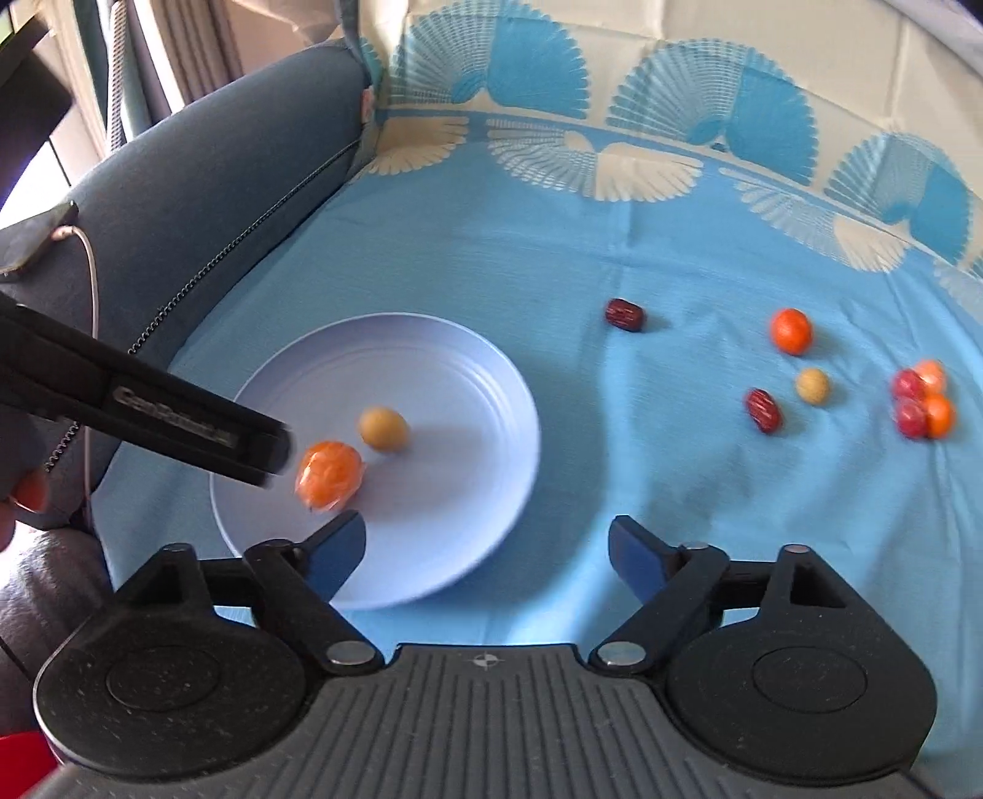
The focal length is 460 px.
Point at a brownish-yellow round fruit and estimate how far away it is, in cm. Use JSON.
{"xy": [384, 428], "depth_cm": 25.4}
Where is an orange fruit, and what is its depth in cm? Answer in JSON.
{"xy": [790, 326], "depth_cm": 29.1}
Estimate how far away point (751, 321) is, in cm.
32.1
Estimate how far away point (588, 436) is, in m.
0.270
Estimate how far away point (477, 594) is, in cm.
21.9
